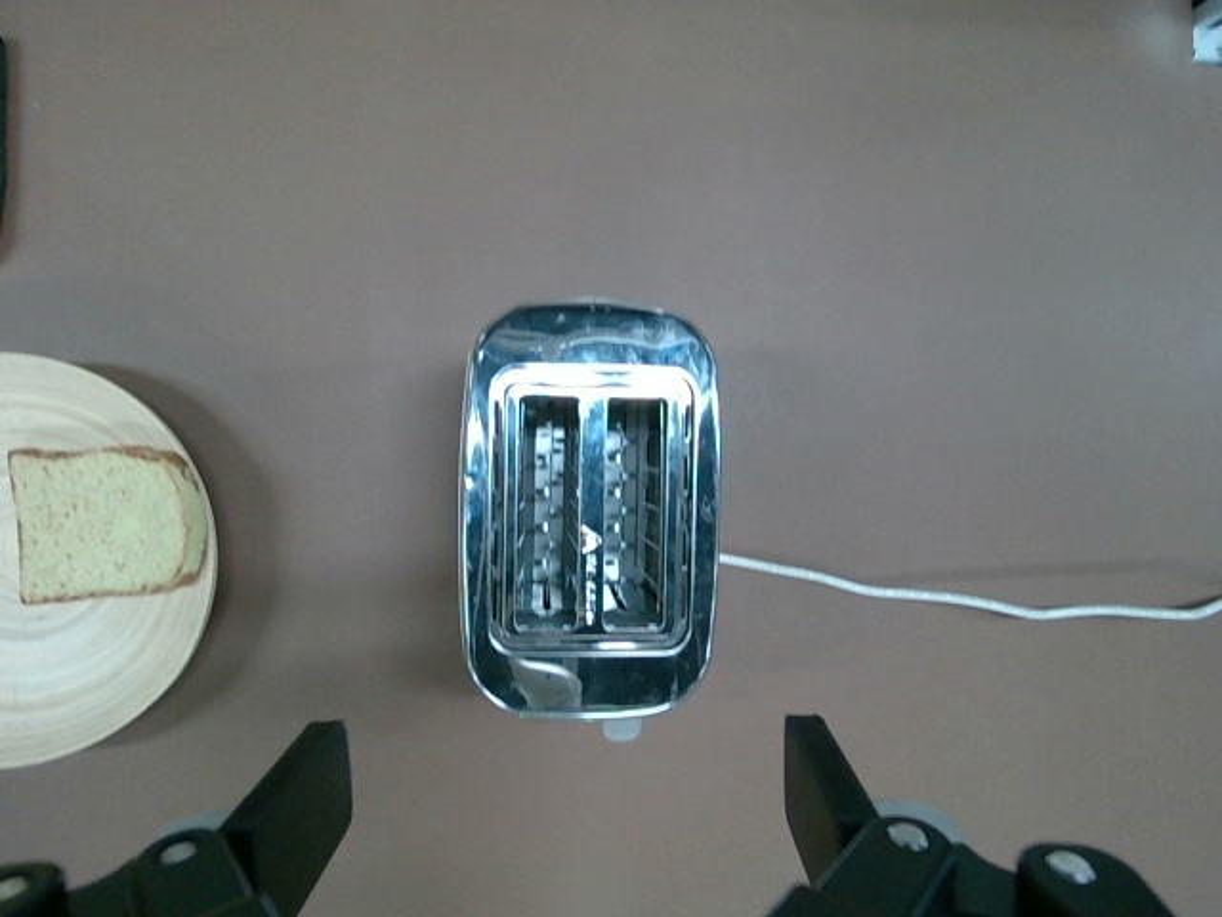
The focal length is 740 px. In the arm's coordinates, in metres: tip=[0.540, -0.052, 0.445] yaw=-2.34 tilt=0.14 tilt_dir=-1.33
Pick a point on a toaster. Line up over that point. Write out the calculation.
Toaster: pixel (589, 505)
Spot straight below the gripper: (557, 548)
Offset right in the picture ≈ 0.019 m
Offset up in the picture ≈ 0.035 m
Picture right, in the arm's axes = (cos(yaw), sin(yaw)) = (cos(-2.34), sin(-2.34)) = (-0.696, -0.718)
Picture up, in the arm's axes = (-sin(yaw), cos(yaw)) = (0.718, -0.696)
Move = offset right × picture right + offset up × picture up = 0.019 × (-0.696, -0.718) + 0.035 × (0.718, -0.696) = (0.012, -0.038) m
New position = tip + move = (0.540, -0.052) + (0.012, -0.038) = (0.552, -0.090) m
Length of the move = √(0.012² + (-0.038)²) = 0.040 m
Lined up before the move (within 0.02 m)? 0.040 ≥ 0.02, so no
